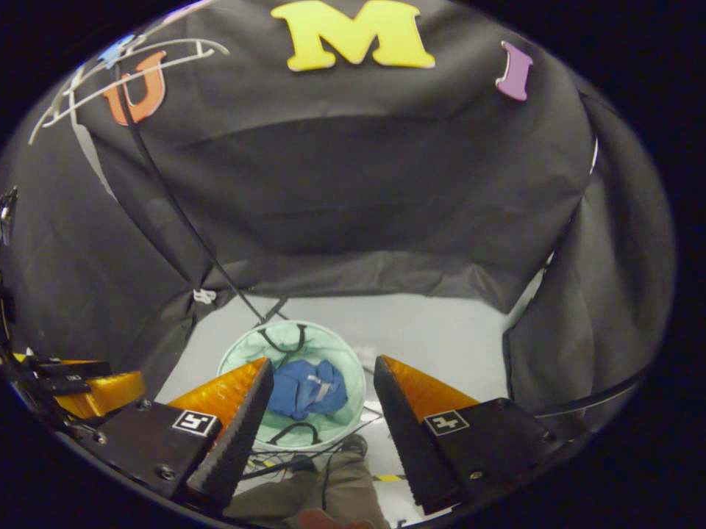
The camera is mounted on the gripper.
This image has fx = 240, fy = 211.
Estimate, in the real 3D scene, the distance from the point at 399,172 to the point at 214,149. I need it in cm. Number only. 54.5
Estimate, in the real 3D scene, the distance from the point at 234,417 to the point at 289,173. I need it in cm. Number only. 70.6
Estimate, in the real 3D scene, the distance from the point at 433,143 to the point at 292,291. I need it in cm. Number only. 101.7
Of the point at 214,149 and the point at 399,172, which sits deeper in the scene? point at 399,172
The point at 234,417: less than 5.6 cm from camera? Reply YES or NO. NO
Could you estimate how far the point at 359,209 is from the camera, in cm? Number only. 80.6
which is nearer, the point at 433,143 or the point at 292,291 point at 433,143
